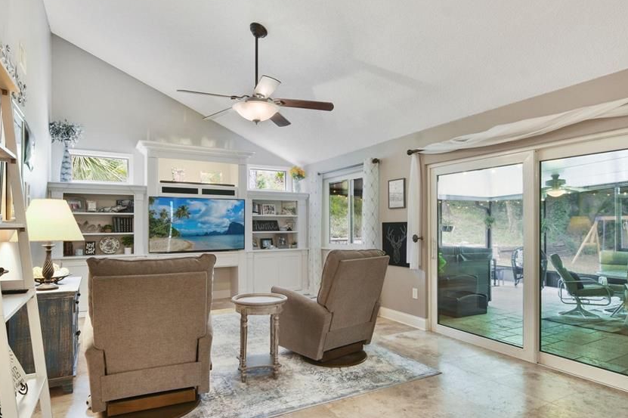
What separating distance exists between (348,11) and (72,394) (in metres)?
3.70

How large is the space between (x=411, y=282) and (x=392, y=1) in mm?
3161

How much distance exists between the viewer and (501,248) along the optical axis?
3.99 m

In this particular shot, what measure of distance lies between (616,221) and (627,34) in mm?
1361

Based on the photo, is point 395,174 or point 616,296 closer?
point 616,296

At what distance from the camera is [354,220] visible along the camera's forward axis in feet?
21.0

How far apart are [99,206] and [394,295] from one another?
4.42 metres

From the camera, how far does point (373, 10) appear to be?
3.29 m

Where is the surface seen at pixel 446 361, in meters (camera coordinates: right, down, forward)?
(1.20, 1.39, 3.60)

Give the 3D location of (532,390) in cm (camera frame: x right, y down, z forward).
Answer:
(164, 136, 297)

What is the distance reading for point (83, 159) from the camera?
600 cm

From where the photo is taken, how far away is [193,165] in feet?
22.0

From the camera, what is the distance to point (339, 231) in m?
6.61

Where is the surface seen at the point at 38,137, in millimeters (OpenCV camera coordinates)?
(-2952, -768, 4277)

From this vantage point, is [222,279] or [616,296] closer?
[616,296]

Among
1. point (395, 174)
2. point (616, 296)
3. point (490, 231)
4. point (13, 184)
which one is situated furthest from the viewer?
point (395, 174)

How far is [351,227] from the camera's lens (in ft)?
21.1

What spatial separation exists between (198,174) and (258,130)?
4.18ft

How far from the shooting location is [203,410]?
103 inches

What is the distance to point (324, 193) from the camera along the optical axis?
685cm

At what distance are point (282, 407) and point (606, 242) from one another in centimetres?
280

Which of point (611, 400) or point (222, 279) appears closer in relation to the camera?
point (611, 400)

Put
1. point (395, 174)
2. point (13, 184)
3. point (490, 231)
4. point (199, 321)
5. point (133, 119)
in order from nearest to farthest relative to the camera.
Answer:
point (13, 184), point (199, 321), point (490, 231), point (395, 174), point (133, 119)
